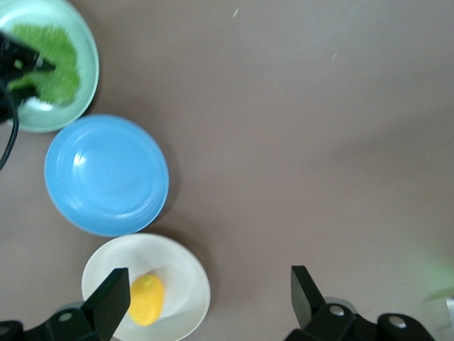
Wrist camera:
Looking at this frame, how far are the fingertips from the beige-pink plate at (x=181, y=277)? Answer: About 366 millimetres straight-line.
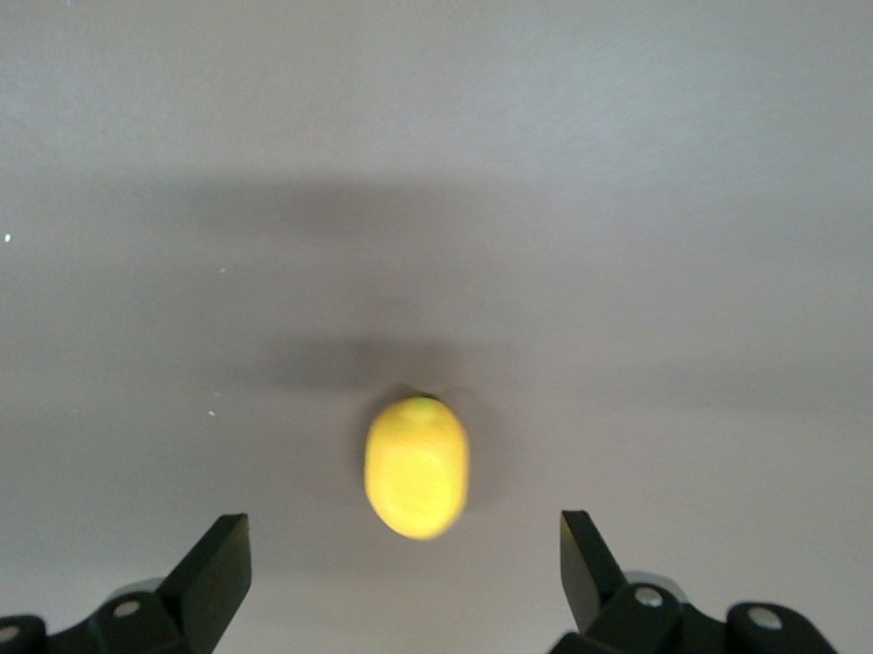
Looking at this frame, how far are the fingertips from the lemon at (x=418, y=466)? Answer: About 126 millimetres straight-line.
